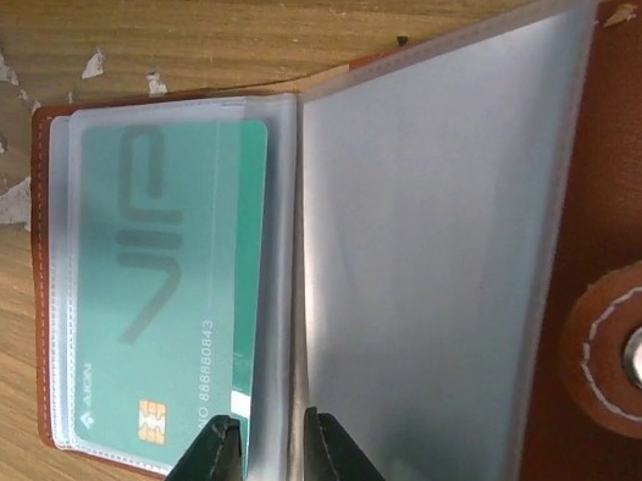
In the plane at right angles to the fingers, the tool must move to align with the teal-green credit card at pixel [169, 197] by 26 millimeters left and 38 millimeters up.
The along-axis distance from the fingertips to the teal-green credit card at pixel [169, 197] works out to 43 millimeters.
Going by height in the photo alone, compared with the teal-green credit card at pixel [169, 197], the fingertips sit lower.
